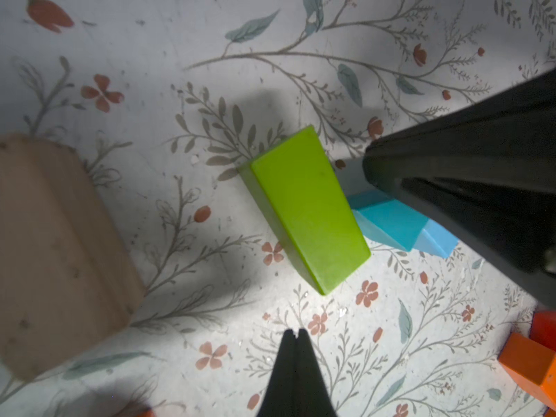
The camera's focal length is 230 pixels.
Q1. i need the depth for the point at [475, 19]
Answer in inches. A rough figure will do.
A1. 6 in.

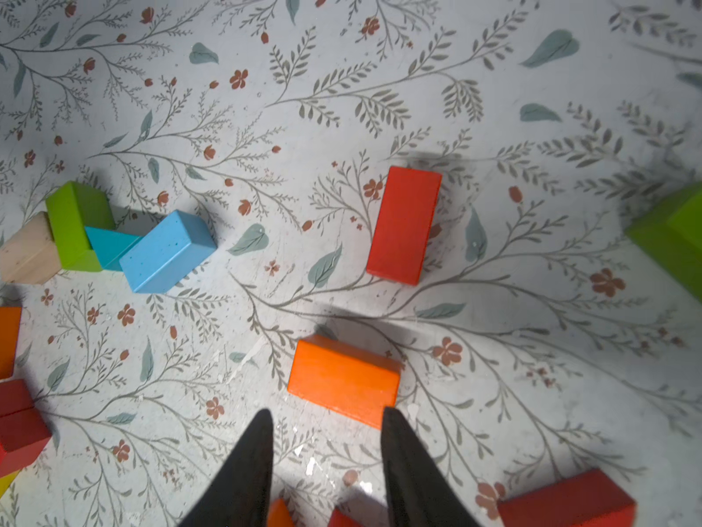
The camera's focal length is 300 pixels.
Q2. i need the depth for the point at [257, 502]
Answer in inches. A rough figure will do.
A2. 3 in.

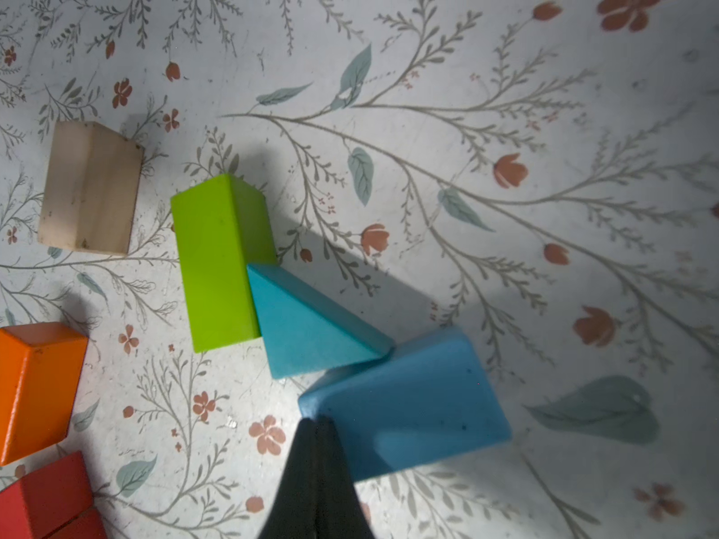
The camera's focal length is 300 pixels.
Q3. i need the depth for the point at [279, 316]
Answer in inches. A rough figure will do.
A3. 4 in.

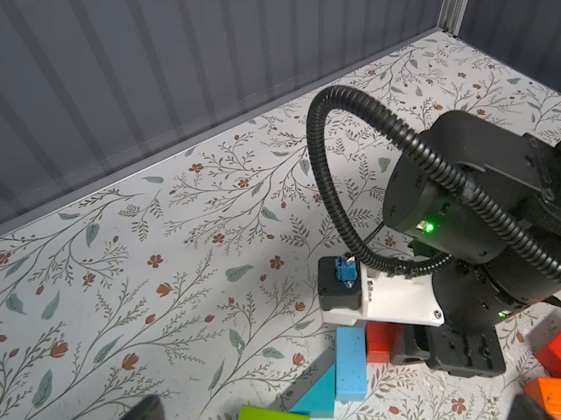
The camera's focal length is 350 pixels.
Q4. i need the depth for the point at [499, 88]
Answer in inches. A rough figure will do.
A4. 23 in.

